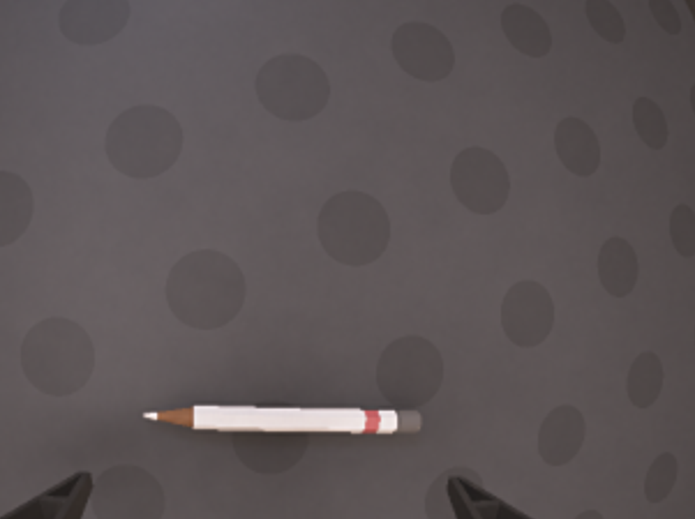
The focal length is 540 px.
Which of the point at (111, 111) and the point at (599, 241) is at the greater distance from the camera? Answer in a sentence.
The point at (599, 241) sits farther back.
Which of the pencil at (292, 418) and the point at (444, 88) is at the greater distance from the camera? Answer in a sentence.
The point at (444, 88) sits farther back.
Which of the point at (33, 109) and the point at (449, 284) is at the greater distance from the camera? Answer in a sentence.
The point at (449, 284) sits farther back.
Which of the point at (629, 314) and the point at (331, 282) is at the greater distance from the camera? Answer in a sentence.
The point at (629, 314) sits farther back.
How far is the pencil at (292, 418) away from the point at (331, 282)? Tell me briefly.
Around 5.0 cm.
